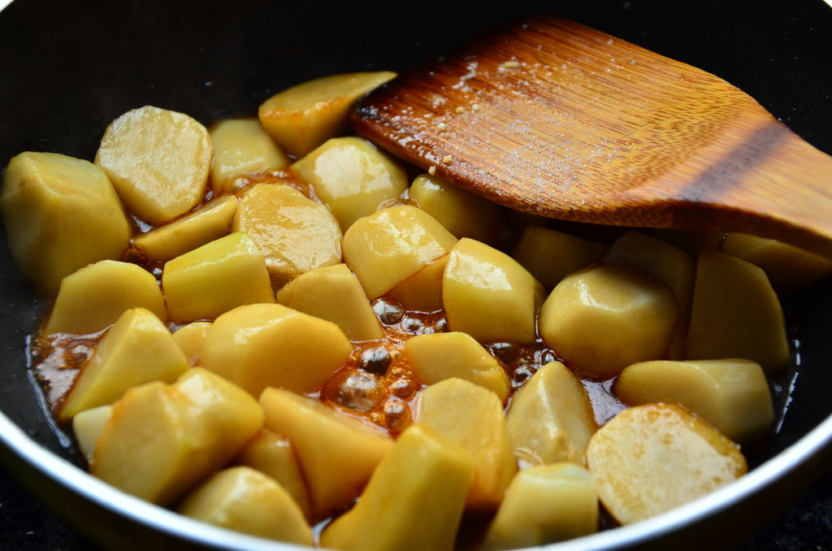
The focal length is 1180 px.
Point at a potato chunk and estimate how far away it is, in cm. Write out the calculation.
Location: (173, 436)
Edges: (93, 474), (251, 397)
Size in pixels = sqrt((251 - 93)**2 + (474 - 397)**2) = 176 px
Real size ~ 4.2 cm
Depth = focal length * real size / size in pixels = 1180 * 4.2 / 176 = 28.2 cm
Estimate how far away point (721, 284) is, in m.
0.33
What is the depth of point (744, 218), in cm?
31.5
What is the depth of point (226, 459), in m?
0.29
